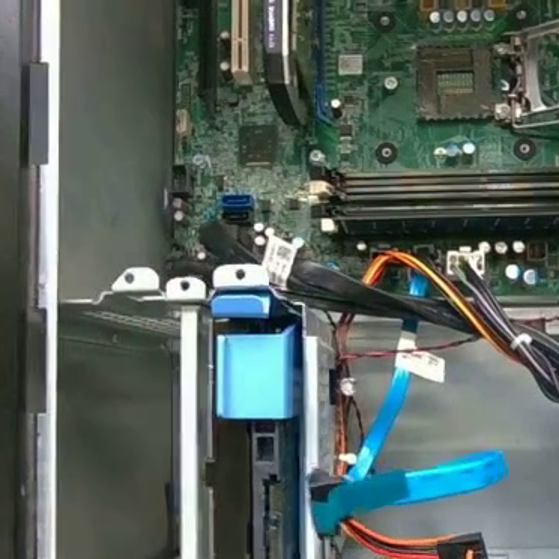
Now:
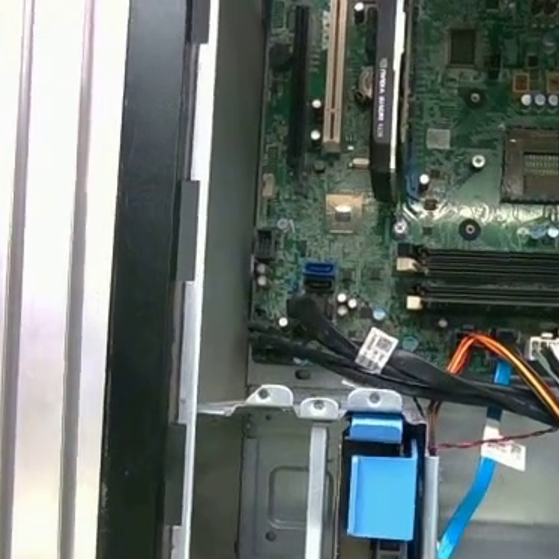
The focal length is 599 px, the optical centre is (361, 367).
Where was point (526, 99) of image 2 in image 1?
[435, 17]
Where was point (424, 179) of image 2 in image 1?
[335, 103]
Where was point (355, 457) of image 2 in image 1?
[222, 336]
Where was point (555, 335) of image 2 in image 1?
[473, 249]
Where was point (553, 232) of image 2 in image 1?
[469, 148]
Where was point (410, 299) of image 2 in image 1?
[325, 221]
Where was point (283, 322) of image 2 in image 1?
[201, 256]
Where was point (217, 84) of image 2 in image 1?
out of view
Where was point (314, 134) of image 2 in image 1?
[223, 65]
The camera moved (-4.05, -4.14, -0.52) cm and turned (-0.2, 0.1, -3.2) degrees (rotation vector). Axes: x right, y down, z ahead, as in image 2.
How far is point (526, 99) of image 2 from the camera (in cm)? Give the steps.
Same point in image 1: (435, 17)
Lens distortion: small
Corrected for the turn = (435, 17) rotated by (0.2, -0.1, 3.2) degrees = (454, 19)
Shift in y = 19 − 99 = -80 px
Pixels from centre = 19 − 367 = -348 px
Depth = (focal length × move down − pixels from centre × move ahead) / shift = (599 × (-4.14) − (-348) × (-0.52)) / (-80) = (-2479.86 − 180.96) / (-80) = -2660.82 / (-80) = 33.3 cm
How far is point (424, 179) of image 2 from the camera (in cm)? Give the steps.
Same point in image 1: (335, 103)
Lens distortion: small
Corrected for the turn = (335, 103) rotated by (0.2, -0.1, 3.2) degrees = (349, 99)
Shift in y = 99 − 179 = -80 px
Pixels from centre = 99 − 367 = -268 px
Depth = (focal length × move down − pixels from centre × move ahead) / shift = (599 × (-4.14) − (-268) × (-0.52)) / (-80) = (-2479.86 − 139.36) / (-80) = -2619.22 / (-80) = 32.7 cm
